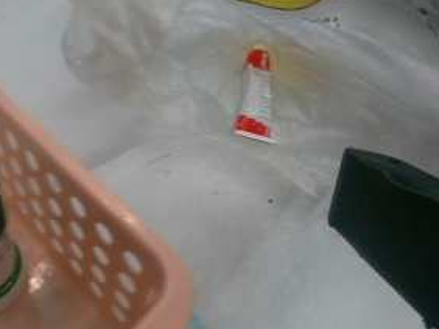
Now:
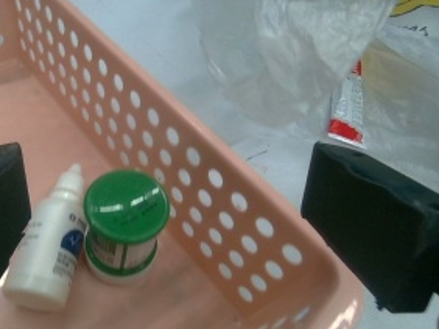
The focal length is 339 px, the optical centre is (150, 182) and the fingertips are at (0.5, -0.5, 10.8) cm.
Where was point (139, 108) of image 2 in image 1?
out of view
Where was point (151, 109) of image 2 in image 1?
[9, 132]
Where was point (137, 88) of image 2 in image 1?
out of view
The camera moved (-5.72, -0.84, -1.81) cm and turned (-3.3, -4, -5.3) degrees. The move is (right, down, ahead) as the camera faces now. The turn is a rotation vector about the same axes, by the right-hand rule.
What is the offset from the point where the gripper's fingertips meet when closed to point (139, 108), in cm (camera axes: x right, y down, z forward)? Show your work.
Match in image 1: out of view, so can't triangulate
Depth by eye: about 17.6 cm
Right of the camera = (x - centre x) * depth / focal length = (139 - 150) * 17.6 / 339 = -0.6 cm
Down from the camera = (y - centre y) * depth / focal length = (108 - 182) * 17.6 / 339 = -3.8 cm
From the fingertips = (right, down, depth) - fingertips = (-0.6, -3.8, 17.6) - (0.5, -0.5, 10.8) = (-1.1, -3.3, 6.8) cm
Between the fingers? no
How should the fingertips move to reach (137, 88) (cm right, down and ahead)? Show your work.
Match in image 1: out of view, so can't triangulate
Depth by eye: about 17.0 cm
Right of the camera = (x - centre x) * depth / focal length = (137 - 150) * 17.0 / 339 = -0.7 cm
Down from the camera = (y - centre y) * depth / focal length = (88 - 182) * 17.0 / 339 = -4.7 cm
From the fingertips = (right, down, depth) - fingertips = (-0.7, -4.7, 17.0) - (0.5, -0.5, 10.8) = (-1.2, -4.2, 6.2) cm
Between the fingers? no
